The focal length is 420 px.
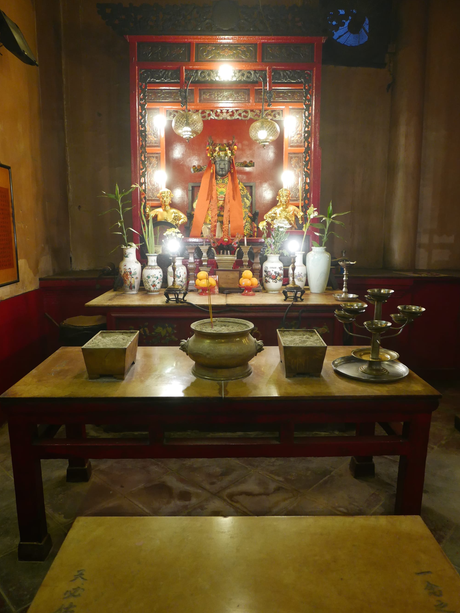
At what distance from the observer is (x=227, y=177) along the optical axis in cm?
464

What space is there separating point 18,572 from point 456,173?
5.25 meters

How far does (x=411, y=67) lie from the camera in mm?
4552

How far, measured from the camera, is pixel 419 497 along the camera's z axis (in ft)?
5.96

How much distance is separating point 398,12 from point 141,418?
16.9 ft

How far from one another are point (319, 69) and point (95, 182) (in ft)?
8.81

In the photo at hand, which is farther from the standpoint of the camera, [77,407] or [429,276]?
[429,276]

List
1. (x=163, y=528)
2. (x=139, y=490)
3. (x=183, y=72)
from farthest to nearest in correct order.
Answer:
1. (x=183, y=72)
2. (x=139, y=490)
3. (x=163, y=528)

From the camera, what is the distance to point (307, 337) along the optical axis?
80.2 inches

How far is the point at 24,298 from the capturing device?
12.4 feet

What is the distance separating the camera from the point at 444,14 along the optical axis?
442cm

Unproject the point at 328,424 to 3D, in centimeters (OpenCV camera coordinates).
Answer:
(79, 94, 332)

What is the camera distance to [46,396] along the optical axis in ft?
5.62

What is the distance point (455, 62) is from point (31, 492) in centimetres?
547

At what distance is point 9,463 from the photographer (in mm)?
2783

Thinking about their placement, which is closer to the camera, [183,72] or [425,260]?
[183,72]

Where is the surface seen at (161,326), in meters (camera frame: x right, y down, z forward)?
(-0.56, 0.16, 3.44)

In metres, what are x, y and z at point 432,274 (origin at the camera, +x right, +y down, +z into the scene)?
(2.12, -0.33, 4.36)

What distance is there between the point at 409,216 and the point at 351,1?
2.37 metres

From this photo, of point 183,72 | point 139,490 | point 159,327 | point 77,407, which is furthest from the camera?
point 183,72

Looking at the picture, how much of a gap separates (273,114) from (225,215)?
1276 millimetres

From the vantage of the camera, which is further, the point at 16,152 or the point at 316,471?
the point at 16,152

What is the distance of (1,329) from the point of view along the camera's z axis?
3337mm
